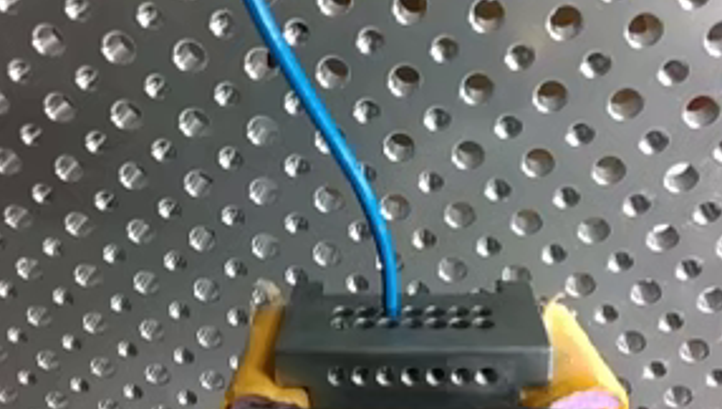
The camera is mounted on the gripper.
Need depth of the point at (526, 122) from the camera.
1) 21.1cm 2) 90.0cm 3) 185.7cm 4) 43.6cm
1
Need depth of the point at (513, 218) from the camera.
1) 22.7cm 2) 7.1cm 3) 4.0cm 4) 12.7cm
1
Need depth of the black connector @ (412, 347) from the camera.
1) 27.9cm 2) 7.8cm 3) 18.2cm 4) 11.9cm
4
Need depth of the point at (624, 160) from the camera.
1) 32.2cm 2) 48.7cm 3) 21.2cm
3
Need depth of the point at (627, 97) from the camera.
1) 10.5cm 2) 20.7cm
2
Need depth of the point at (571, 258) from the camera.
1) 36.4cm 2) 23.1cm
2
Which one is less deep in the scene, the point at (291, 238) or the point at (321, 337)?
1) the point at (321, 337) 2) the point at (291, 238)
1
